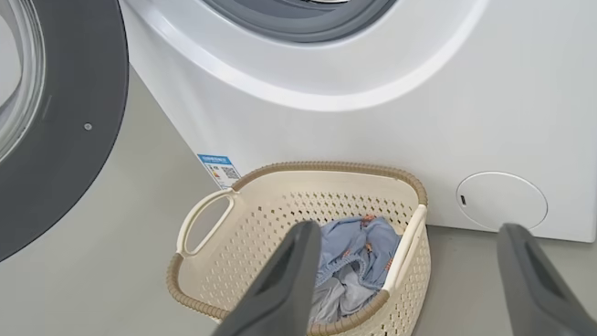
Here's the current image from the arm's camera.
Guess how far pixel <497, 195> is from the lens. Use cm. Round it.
48
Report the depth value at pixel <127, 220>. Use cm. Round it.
90
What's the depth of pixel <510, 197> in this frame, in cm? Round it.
47
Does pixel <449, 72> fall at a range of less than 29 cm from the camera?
No
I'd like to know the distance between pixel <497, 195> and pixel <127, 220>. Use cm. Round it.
68
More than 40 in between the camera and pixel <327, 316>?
No
